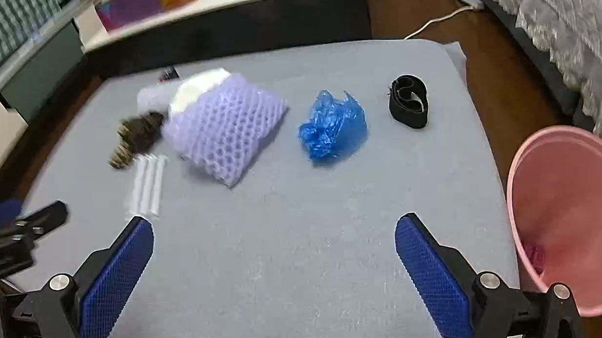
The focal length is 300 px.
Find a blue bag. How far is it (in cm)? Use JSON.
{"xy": [333, 126], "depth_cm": 29.6}
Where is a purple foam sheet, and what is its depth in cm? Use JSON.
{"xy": [225, 130], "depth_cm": 32.1}
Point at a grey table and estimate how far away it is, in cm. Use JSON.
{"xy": [298, 256], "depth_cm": 24.5}
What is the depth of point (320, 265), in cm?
23.4
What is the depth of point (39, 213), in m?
0.16
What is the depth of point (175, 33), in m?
0.49
